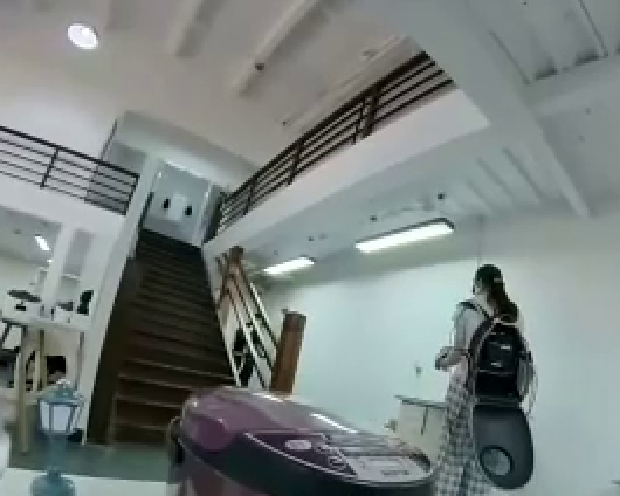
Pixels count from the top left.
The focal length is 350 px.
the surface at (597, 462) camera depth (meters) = 1.62
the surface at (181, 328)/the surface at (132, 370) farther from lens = surface at (181, 328)
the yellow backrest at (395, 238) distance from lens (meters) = can't see any yellow backrest
